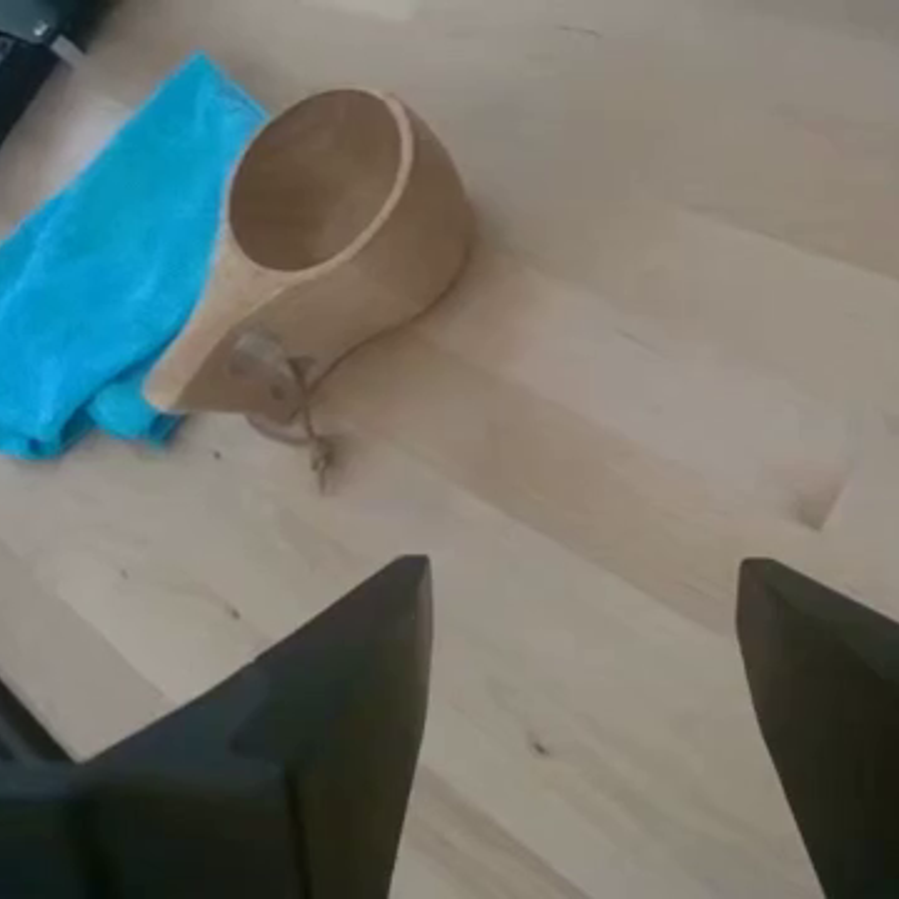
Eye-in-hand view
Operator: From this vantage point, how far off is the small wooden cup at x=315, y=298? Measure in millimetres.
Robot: around 314 millimetres
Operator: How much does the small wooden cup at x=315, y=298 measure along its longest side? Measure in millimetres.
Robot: around 142 millimetres
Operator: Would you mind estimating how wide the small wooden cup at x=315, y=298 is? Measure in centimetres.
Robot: around 8.3 centimetres
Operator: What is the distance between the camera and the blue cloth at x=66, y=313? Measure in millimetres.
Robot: around 439 millimetres
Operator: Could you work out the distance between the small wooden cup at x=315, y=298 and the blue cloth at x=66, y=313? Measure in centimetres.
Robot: around 21.1 centimetres
